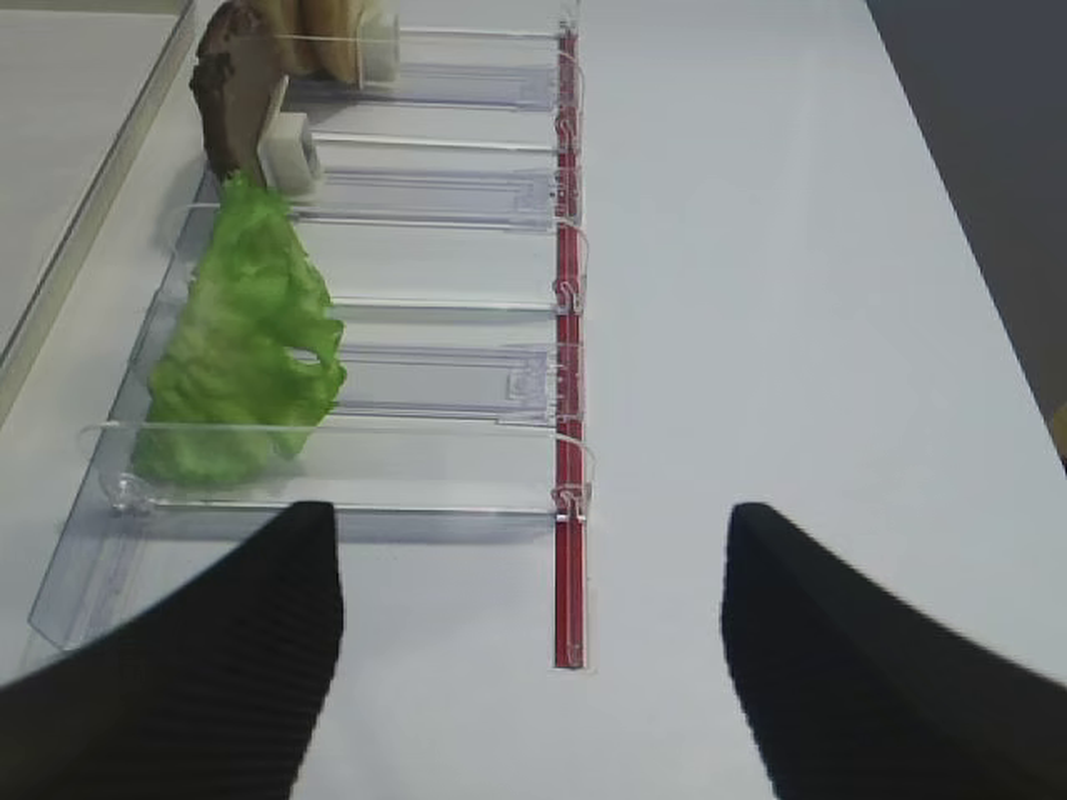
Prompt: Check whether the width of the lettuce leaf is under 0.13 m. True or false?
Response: true

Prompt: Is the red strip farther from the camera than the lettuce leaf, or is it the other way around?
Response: the red strip

